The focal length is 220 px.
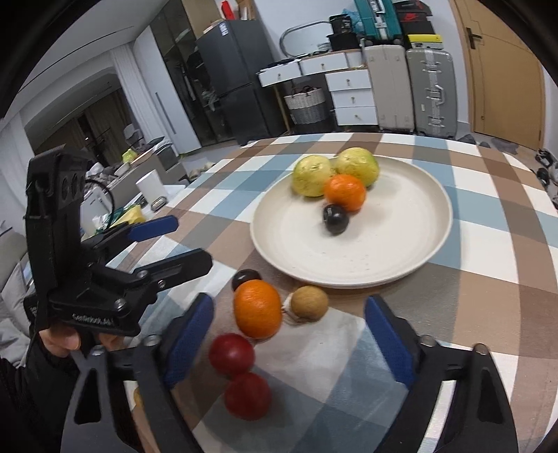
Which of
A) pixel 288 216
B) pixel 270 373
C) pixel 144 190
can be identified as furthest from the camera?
pixel 144 190

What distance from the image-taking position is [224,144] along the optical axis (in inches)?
98.39

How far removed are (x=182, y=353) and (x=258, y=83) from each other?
220.7 cm

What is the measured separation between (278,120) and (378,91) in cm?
108.6

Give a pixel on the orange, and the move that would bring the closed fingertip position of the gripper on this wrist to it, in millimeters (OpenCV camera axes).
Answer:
[257, 308], offset (-21, 5, -2)

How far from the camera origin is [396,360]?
0.223 ft

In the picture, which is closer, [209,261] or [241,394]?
[241,394]

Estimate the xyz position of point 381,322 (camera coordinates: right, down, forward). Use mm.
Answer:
(42, 37, 86)

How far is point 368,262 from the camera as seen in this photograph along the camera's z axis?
165 mm

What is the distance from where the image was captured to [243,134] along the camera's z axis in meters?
2.130

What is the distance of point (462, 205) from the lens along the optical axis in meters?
0.177

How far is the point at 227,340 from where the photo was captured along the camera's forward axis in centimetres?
12.4

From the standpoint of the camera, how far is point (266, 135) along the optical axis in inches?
78.97

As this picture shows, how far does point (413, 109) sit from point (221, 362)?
1.749 meters

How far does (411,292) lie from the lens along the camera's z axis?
138 mm

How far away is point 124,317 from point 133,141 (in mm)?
4523

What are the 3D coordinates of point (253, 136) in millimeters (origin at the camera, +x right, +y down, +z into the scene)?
(-389, -1136, 2093)

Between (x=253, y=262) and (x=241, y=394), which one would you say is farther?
(x=253, y=262)
